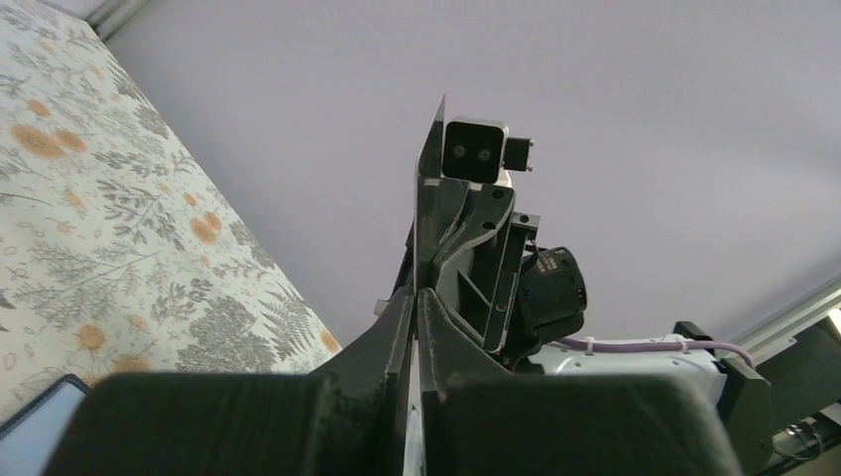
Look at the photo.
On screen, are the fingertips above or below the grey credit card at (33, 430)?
Above.
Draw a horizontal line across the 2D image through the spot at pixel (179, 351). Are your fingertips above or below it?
Above.
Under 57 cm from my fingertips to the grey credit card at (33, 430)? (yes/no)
Yes.
